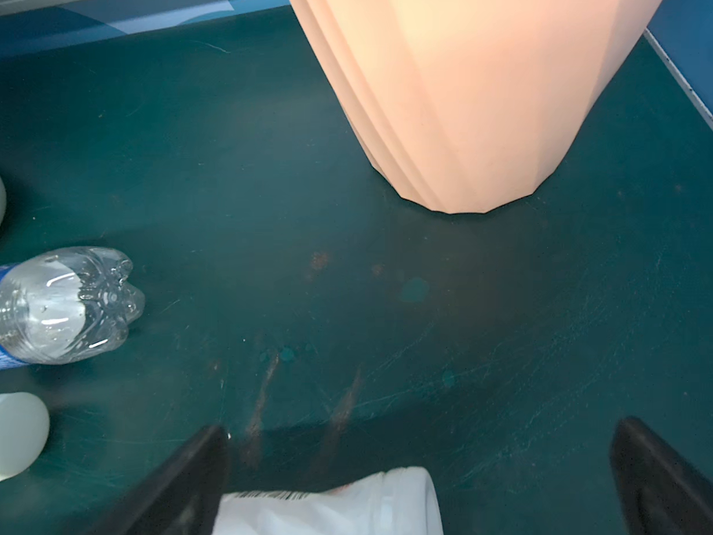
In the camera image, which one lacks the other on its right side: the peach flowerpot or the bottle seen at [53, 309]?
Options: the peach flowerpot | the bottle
the peach flowerpot
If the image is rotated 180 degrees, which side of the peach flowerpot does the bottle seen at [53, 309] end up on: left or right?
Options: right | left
right
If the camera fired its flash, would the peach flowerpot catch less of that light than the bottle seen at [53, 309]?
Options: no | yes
no
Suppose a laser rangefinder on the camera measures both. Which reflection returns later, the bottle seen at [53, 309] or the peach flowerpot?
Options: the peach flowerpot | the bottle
the bottle
